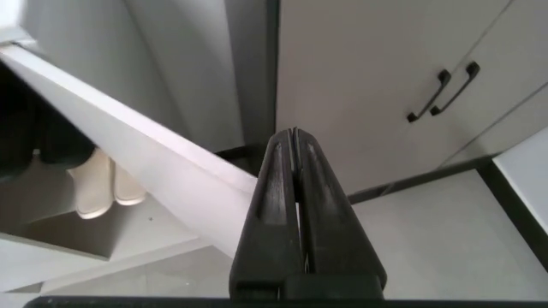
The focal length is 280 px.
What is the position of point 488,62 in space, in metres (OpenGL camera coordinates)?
(0.337, 0.141, -0.435)

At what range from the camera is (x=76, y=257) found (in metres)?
0.673

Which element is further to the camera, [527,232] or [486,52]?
[527,232]

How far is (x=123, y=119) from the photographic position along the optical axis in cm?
17.8

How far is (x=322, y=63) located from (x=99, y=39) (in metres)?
0.274

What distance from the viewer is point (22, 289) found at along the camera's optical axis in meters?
0.825

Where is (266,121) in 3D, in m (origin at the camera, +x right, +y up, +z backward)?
(-0.008, 0.044, -0.411)

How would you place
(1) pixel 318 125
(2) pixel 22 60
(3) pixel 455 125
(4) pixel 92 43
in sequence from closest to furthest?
(2) pixel 22 60 → (4) pixel 92 43 → (1) pixel 318 125 → (3) pixel 455 125

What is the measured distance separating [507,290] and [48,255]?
4.382 ft

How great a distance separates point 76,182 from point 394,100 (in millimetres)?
676

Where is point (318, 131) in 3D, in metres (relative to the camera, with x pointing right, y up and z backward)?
(0.076, 0.035, -0.465)

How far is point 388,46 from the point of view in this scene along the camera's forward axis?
33.7cm

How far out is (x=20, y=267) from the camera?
626mm

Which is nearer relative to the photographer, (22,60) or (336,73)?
(22,60)

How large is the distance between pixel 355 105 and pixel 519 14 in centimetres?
22.9

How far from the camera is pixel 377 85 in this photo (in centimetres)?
40.1

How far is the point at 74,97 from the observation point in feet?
0.665

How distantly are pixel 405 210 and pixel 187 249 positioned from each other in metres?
0.791

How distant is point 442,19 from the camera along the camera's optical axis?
1.061 ft

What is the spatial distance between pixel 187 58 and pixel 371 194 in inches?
28.77

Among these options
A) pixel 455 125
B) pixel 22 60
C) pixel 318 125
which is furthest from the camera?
pixel 455 125

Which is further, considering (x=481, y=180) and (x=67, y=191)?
(x=481, y=180)

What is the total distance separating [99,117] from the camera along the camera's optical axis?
204mm
